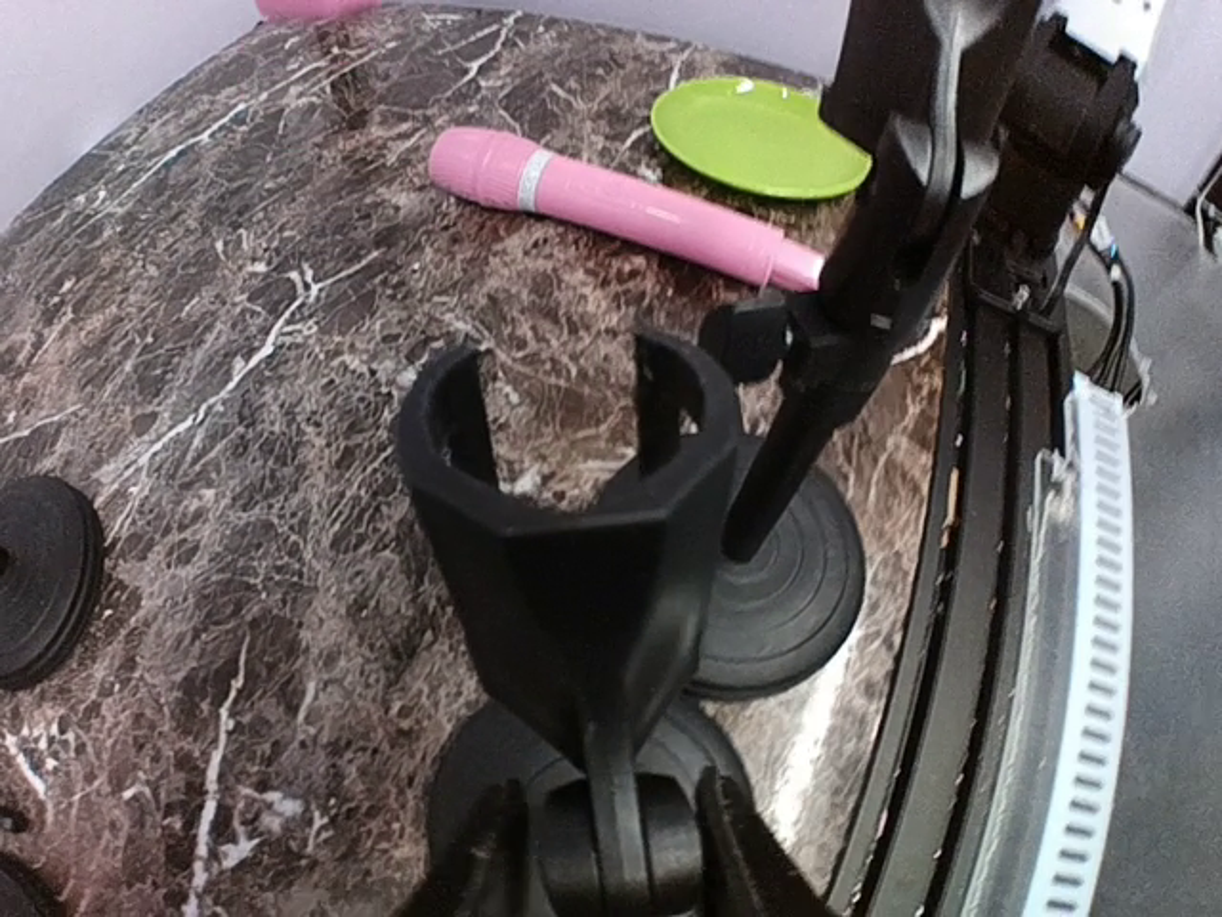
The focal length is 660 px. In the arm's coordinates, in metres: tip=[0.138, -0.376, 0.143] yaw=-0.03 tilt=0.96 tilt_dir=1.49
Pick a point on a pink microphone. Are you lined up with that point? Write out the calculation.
Pink microphone: pixel (499, 170)
Where the gripper would land, going straight down: (610, 808)
Gap right in the picture ≈ -0.046 m
Gap up in the picture ≈ 0.303 m
Picture right, in the arm's axes = (cos(yaw), sin(yaw)) = (cos(-0.03), sin(-0.03)) = (1.000, -0.030)
Picture up, in the arm's axes = (-sin(yaw), cos(yaw)) = (0.030, 1.000)
Move = gap right · picture right + gap up · picture up = -0.046 · (1.000, -0.030) + 0.303 · (0.030, 1.000) = (-0.037, 0.304) m
New position = tip + move = (0.138, -0.376) + (-0.037, 0.304) = (0.101, -0.072) m
Distance to move = √((-0.037)² + 0.304²) = 0.306 m
Lined up (within 0.02 m)? 0.306 ≥ 0.02, so no
